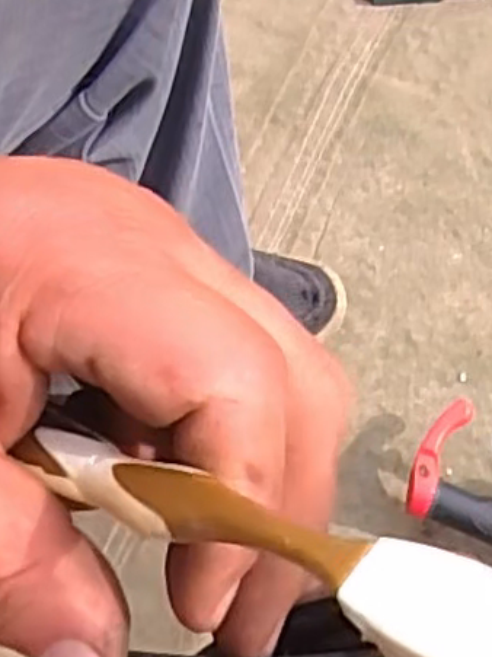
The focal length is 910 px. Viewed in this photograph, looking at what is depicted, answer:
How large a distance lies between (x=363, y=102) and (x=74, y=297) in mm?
677

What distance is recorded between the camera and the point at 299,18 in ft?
2.711

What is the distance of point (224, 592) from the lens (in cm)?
16.4

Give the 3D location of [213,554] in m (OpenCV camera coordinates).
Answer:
(-0.005, 0.037, 0.160)

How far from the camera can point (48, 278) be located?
0.159 metres

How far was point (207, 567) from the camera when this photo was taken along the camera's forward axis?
6.36 inches

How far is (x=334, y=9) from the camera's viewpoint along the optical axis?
0.822m

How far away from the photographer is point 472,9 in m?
0.802

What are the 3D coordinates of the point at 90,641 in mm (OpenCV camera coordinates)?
(-26, 54, 174)

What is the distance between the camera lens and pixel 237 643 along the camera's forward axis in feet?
0.596

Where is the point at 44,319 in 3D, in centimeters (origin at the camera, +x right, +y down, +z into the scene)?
(-3.3, -0.2, 15.9)

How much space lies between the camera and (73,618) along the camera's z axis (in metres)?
0.173

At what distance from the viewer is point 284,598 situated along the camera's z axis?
0.182 metres
